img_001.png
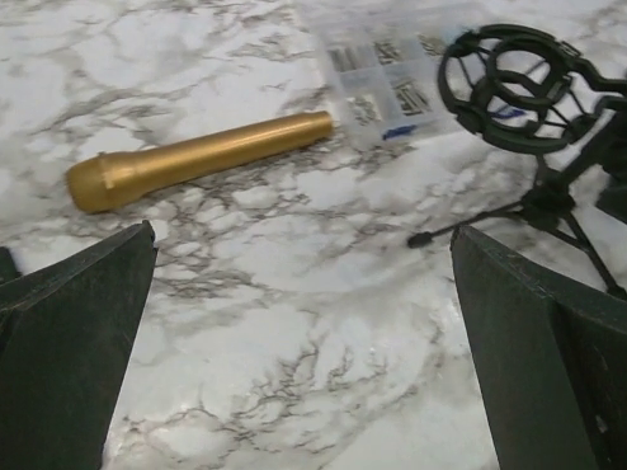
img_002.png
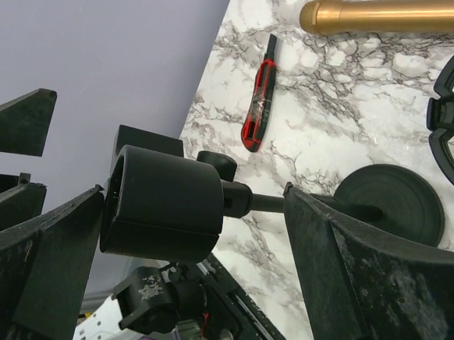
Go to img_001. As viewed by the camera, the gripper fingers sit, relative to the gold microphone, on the right.
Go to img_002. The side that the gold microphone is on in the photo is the right.
